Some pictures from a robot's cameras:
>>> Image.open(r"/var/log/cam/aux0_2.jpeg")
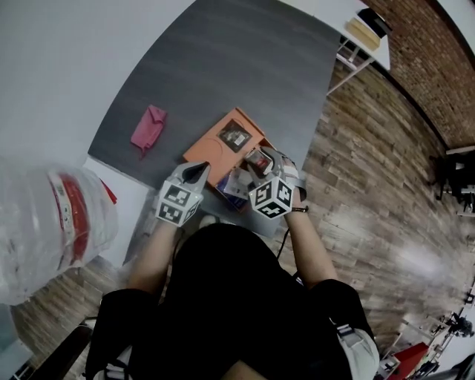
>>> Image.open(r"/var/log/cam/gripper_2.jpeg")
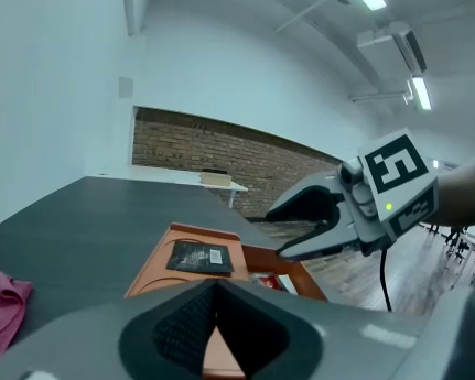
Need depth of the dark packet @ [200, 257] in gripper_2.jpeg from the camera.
0.226 m.
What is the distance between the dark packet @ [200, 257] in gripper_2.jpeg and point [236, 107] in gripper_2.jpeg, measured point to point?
2.002 m.
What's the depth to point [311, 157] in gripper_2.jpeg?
2.854 m.
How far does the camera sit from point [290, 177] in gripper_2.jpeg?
2.743 m.
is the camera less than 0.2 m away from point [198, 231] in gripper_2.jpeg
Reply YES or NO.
NO.
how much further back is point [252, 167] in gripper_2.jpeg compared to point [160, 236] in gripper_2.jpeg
1.966 m.
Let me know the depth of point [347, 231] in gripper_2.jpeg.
0.166 m.
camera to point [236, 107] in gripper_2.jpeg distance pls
1.906 m.
